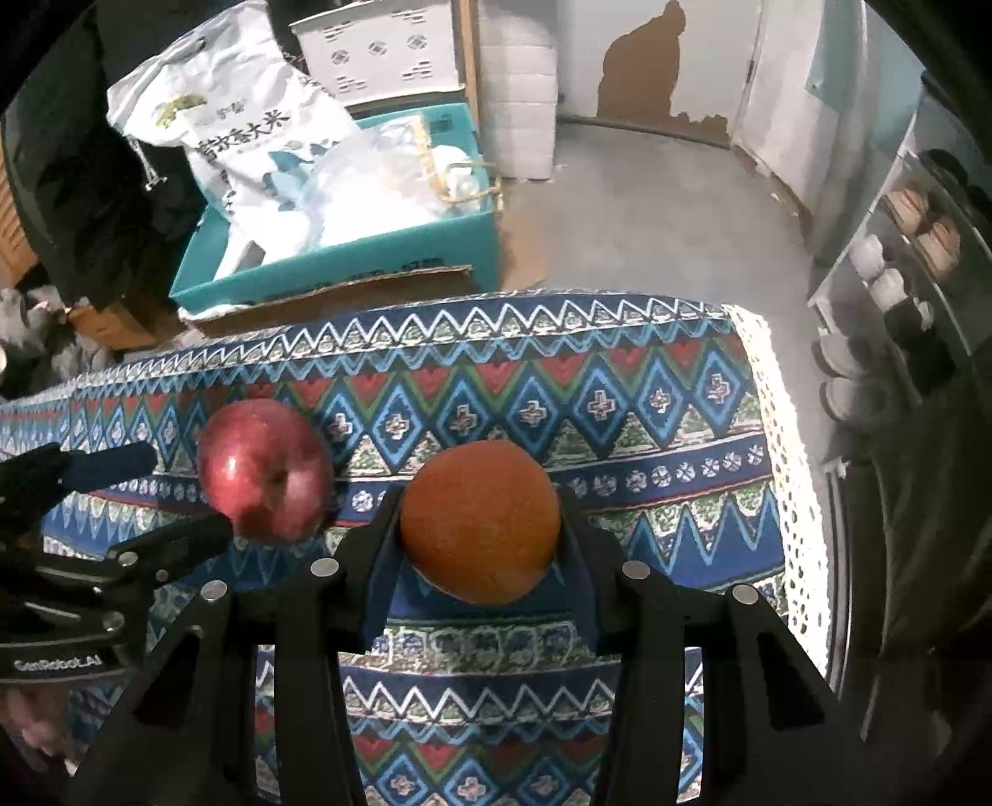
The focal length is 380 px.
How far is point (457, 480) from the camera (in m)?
0.096
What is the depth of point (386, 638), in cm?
16.3
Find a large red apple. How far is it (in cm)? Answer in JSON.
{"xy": [263, 463], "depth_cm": 14.3}
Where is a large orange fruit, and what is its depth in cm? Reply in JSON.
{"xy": [480, 519], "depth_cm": 8.8}
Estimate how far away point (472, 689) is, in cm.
14.7
